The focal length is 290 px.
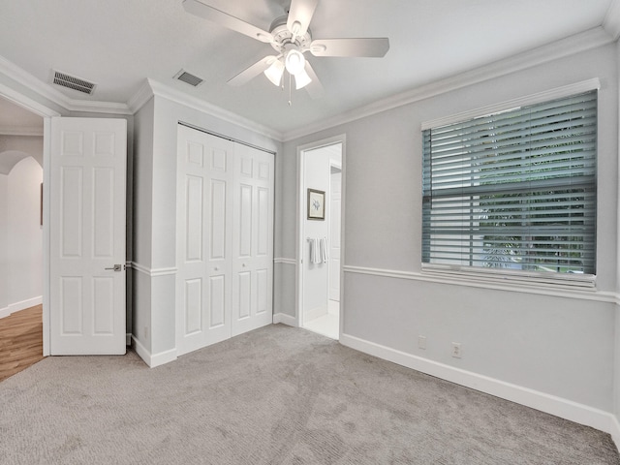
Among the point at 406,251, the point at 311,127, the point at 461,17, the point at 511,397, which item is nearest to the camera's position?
the point at 461,17

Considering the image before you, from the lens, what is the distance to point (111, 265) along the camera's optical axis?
9.32ft

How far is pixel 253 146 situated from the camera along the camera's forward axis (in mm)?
3561

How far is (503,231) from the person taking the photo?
219 centimetres

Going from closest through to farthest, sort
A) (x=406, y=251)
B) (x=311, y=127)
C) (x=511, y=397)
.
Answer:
(x=511, y=397) → (x=406, y=251) → (x=311, y=127)

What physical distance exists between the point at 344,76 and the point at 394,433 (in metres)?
2.62

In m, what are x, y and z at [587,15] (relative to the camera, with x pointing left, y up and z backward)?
(-1.65, 1.28, -1.73)

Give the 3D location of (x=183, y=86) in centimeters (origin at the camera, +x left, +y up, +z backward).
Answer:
(114, 131, -262)

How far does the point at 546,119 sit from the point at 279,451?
2.75 m

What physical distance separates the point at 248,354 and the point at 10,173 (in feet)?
13.8

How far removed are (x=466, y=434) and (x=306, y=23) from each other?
2.55 meters

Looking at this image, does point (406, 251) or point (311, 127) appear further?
point (311, 127)

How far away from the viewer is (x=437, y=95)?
255 cm

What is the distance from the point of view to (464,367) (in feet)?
7.79

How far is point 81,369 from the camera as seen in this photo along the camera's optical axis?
8.34 ft

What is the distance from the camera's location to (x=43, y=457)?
5.18 ft

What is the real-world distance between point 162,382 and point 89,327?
3.54 feet

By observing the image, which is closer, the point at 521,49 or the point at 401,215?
the point at 521,49

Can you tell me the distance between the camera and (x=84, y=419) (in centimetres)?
188

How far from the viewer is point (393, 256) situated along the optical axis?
2.82m

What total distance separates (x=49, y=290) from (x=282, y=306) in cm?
246

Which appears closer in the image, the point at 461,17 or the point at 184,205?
the point at 461,17

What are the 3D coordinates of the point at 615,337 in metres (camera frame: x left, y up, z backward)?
(-1.91, -0.66, -1.82)
